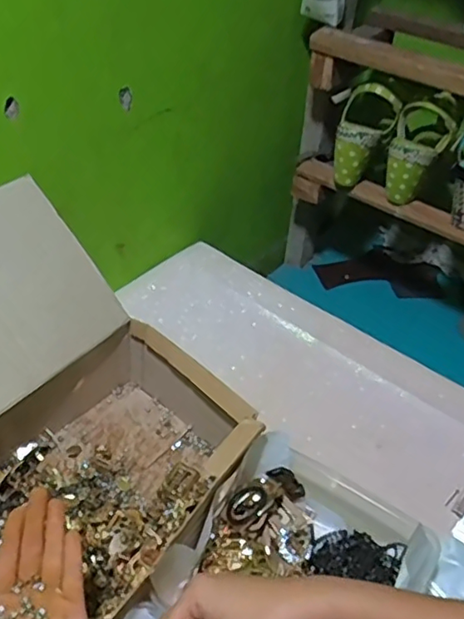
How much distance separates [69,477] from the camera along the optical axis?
0.589 m

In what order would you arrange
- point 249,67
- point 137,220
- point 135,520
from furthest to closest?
point 249,67
point 137,220
point 135,520

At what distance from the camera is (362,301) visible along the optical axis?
108.9cm

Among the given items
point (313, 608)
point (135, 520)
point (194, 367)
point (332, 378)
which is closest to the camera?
point (313, 608)

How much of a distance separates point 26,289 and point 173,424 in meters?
0.224

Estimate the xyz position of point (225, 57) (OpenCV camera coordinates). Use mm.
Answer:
(-9, -371, 873)

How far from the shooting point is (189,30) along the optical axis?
77.7 cm

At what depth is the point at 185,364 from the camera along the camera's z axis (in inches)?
24.35

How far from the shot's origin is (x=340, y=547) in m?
0.571

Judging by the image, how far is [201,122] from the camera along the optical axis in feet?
2.867

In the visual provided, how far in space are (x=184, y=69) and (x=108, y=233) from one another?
24.4cm

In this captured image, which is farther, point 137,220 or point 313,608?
point 137,220

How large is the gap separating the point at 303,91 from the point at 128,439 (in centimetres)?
67.2

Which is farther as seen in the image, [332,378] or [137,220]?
[137,220]

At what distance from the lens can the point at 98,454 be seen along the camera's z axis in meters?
0.642

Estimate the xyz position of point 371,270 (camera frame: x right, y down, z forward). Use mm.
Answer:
(276, -76, 1173)

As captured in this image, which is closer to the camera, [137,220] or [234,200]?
[137,220]

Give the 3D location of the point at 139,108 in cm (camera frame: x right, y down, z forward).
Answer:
(-11.6, -25.1, 73.8)

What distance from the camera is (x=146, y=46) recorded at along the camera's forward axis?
0.725 metres

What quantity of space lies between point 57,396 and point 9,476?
92 mm

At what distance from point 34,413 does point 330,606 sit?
0.369 metres

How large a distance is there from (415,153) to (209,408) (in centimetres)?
45.2

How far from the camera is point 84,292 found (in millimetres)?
630
